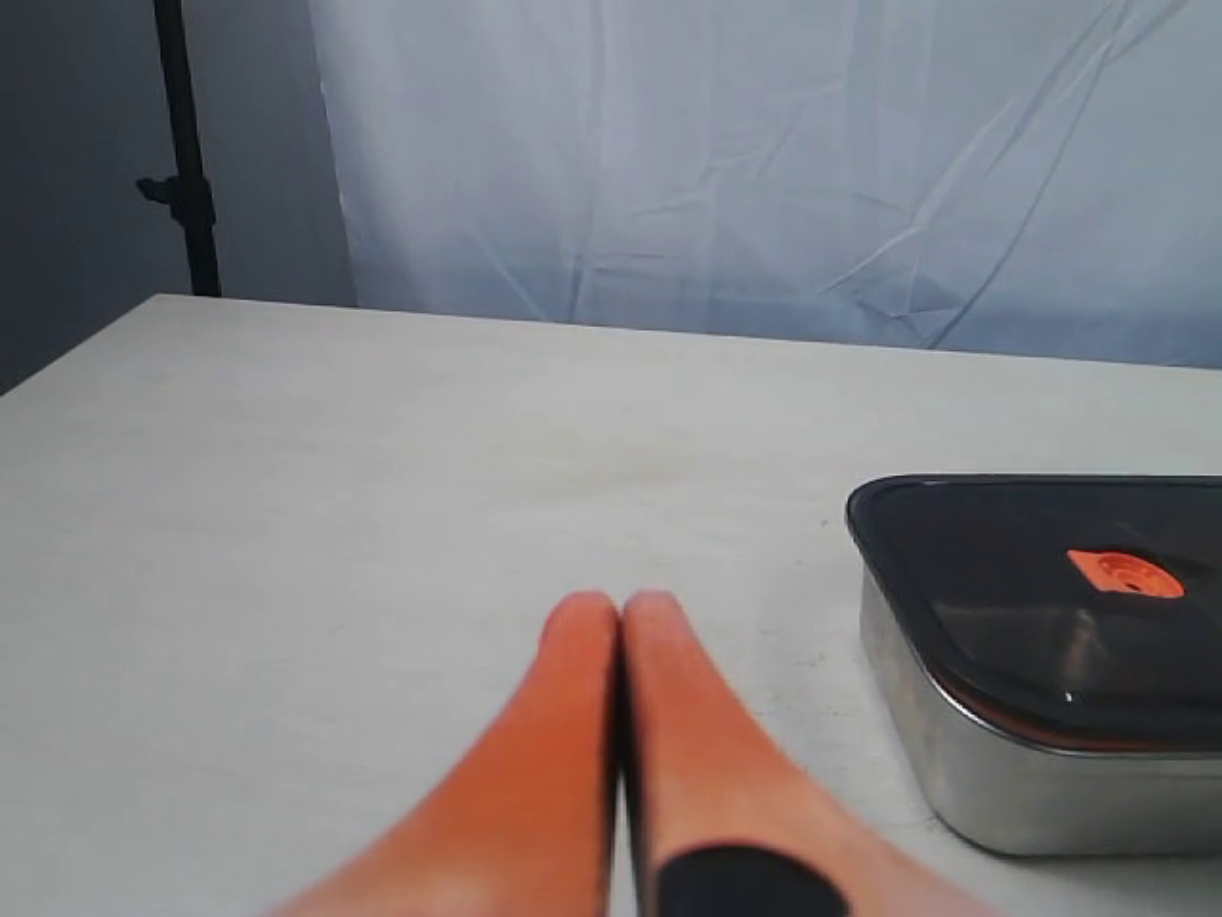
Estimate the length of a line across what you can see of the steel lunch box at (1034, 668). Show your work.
Actual size ≈ 15.2 cm
Opposite edges: (1034, 476), (1034, 854)
Size in pixels = 854 - 476 = 378 px
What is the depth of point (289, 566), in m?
0.439
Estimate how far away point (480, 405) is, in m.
0.583
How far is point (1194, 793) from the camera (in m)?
0.299
